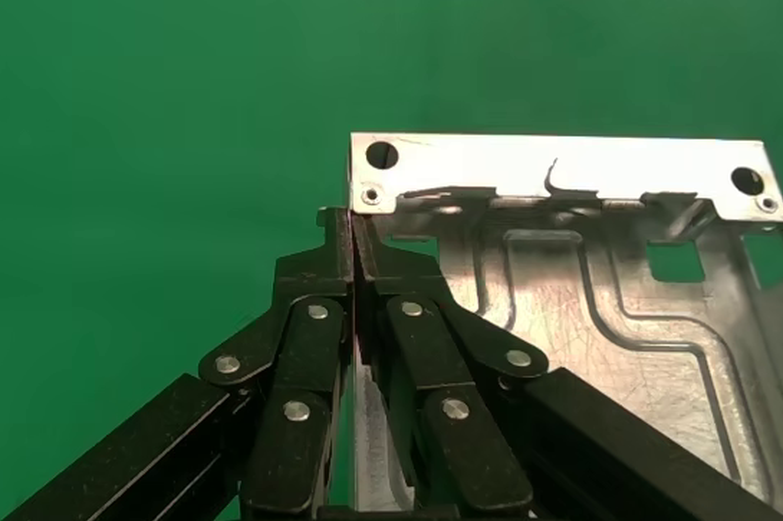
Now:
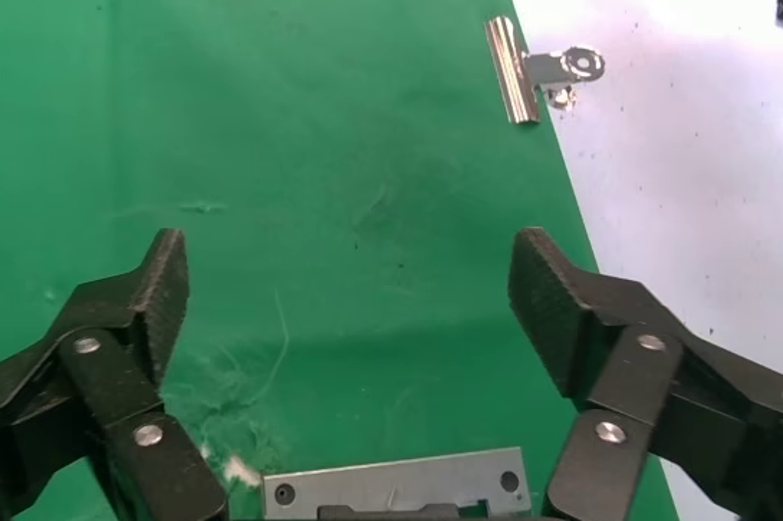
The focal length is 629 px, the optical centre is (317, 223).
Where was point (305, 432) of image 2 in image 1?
hidden
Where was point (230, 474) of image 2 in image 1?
hidden
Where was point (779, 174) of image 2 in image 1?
out of view
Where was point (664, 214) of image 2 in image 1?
out of view
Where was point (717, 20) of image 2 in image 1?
out of view
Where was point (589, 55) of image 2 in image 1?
out of view
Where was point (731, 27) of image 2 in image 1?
out of view
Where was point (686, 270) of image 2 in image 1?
out of view
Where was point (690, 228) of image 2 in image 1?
out of view
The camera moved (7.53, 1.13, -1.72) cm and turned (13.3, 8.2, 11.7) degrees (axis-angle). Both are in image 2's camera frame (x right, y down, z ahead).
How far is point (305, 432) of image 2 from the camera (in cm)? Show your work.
Same point in image 1: hidden, so can't triangulate
Depth by eye ≈ 28.0 cm
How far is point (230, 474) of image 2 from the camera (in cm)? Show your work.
Same point in image 1: hidden, so can't triangulate
Depth by eye ≈ 26.9 cm
